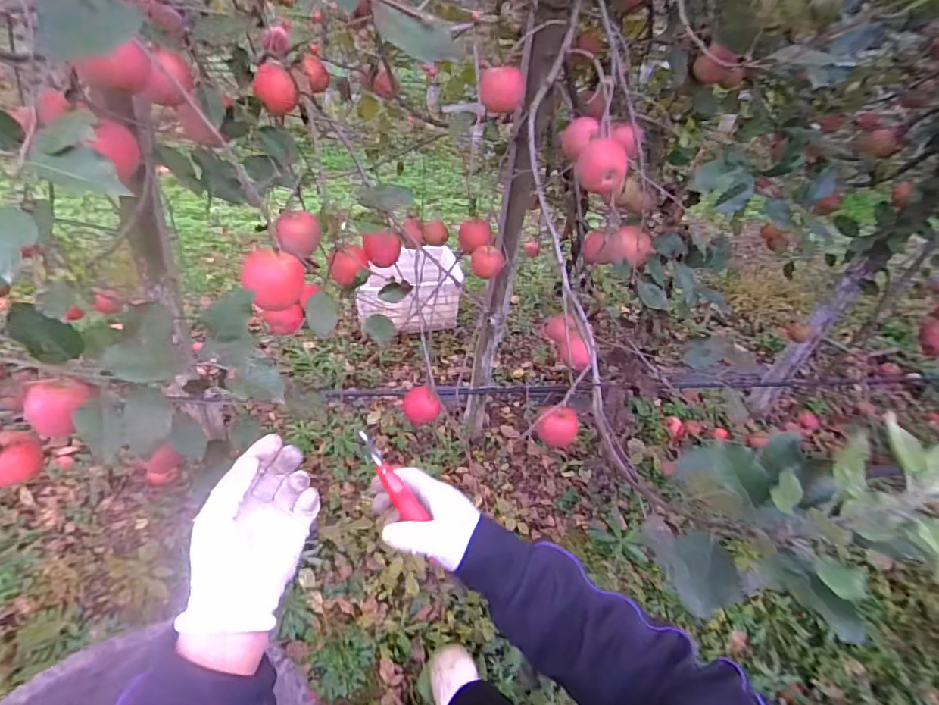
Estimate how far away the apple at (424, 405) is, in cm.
89.5
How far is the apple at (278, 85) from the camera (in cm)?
84.2
